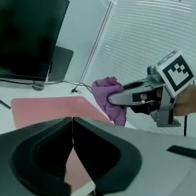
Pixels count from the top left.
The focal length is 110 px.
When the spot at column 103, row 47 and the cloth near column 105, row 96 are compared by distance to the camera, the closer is the cloth near column 105, row 96.
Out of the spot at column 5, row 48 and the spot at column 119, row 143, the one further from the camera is the spot at column 5, row 48.
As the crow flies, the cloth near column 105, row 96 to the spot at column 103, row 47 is 66.6 cm.
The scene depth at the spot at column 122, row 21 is 66.9 cm.
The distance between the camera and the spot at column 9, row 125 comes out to 28.7 cm.
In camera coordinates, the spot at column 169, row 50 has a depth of 54.6 cm.
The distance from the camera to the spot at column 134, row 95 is 23.5 cm.
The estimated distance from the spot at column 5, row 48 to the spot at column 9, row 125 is 26.4 cm.
